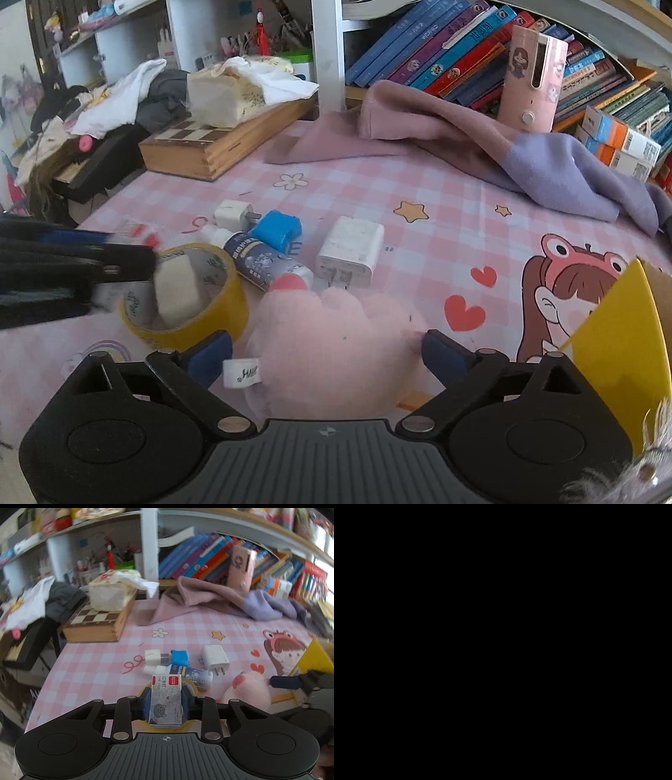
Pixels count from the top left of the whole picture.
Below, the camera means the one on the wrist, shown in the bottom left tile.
| greater camera distance (the small white plug at 153,656, the point at 177,633) | the point at 177,633 |
| distance the large white charger at 215,659 to the point at 276,558 | 21.1 inches |
| camera range to the small staple box at 166,700 | 5.3 inches |
| distance from camera to the large white charger at 215,659 | 10.9 inches |
| the point at 51,674 observed depth | 10.8 inches |
| measured depth of the pink checked table at 94,667 | 11.5 inches |
| Euclidean the point at 51,674–the point at 177,633 | 12.3 inches |
